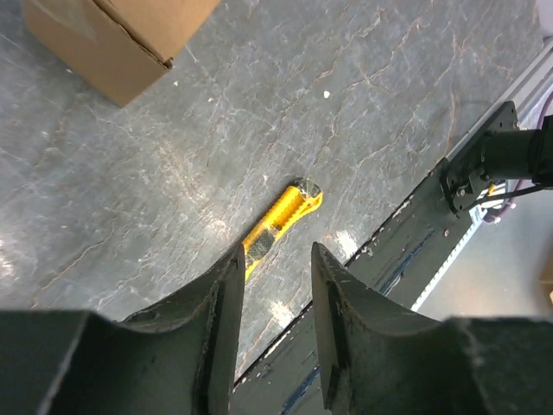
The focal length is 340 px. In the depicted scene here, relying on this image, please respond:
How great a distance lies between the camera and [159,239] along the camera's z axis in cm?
23.5

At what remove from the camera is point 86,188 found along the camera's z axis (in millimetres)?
207

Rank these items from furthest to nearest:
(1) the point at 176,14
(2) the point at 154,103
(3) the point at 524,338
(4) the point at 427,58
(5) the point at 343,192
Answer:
(4) the point at 427,58 → (5) the point at 343,192 → (2) the point at 154,103 → (1) the point at 176,14 → (3) the point at 524,338

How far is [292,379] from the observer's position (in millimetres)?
312

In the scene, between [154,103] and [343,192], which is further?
[343,192]

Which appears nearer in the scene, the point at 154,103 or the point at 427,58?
the point at 154,103

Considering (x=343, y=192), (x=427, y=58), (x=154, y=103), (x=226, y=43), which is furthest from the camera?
(x=427, y=58)

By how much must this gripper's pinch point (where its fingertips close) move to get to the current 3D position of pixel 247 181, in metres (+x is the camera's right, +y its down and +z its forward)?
(-0.025, -0.040, 0.120)

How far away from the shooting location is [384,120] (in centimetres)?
35.2

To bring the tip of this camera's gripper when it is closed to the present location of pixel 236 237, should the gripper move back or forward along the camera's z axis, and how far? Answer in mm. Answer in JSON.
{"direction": "forward", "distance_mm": 119}

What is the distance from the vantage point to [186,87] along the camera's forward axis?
235mm

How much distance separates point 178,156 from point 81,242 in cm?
8.3

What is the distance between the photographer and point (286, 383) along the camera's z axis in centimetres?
30.8

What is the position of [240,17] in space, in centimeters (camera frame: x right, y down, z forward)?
(-3.1, -14.3, 25.3)

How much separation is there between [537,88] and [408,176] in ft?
1.18

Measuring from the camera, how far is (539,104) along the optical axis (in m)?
0.56

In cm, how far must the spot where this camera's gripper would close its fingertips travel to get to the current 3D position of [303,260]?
16.4

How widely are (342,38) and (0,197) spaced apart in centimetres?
28.8

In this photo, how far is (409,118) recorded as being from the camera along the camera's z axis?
0.38 m

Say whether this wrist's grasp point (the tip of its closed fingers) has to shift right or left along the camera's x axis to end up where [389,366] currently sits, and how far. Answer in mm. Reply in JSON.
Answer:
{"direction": "right", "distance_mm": 19}

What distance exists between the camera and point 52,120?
194mm

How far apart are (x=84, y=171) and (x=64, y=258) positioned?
5.4 cm

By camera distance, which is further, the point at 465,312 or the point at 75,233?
the point at 465,312

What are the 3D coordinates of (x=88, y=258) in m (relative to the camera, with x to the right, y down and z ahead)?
(-0.122, 0.032, 0.212)

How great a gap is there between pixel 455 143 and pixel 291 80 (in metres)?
0.26

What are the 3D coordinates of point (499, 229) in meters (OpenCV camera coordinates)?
(0.338, 0.033, 0.521)

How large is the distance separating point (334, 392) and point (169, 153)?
0.20 metres
